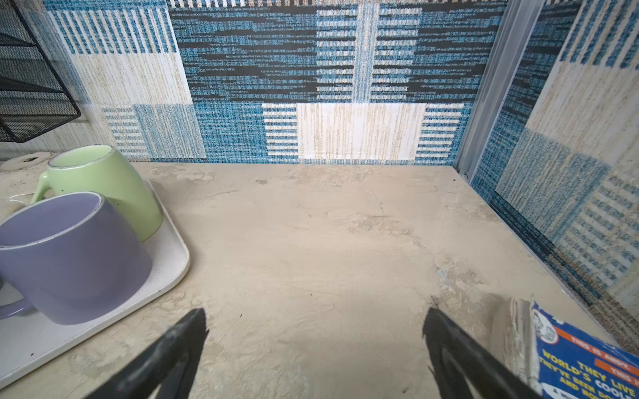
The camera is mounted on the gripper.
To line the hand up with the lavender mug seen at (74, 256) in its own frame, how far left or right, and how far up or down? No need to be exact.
20cm to the left; 3cm down.
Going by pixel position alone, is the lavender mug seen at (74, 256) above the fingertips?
Yes.
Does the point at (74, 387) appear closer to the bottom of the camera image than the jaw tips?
Yes.
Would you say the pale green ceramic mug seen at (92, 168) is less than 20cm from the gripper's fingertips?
no
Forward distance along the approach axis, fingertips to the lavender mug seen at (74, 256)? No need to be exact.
About 8cm.
